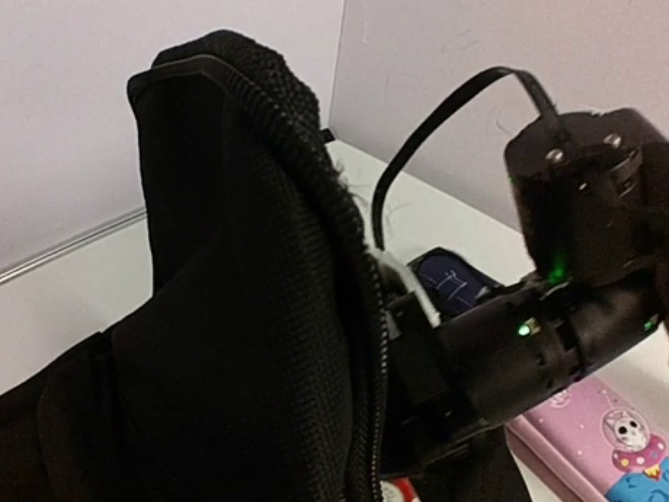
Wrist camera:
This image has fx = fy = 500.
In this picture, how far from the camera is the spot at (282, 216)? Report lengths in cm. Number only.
7.8
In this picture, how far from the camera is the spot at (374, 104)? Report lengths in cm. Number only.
73.9
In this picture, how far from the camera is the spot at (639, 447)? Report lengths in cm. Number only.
32.6
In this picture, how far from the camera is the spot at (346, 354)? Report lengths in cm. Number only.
8.4
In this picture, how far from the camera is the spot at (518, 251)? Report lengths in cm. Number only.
59.4
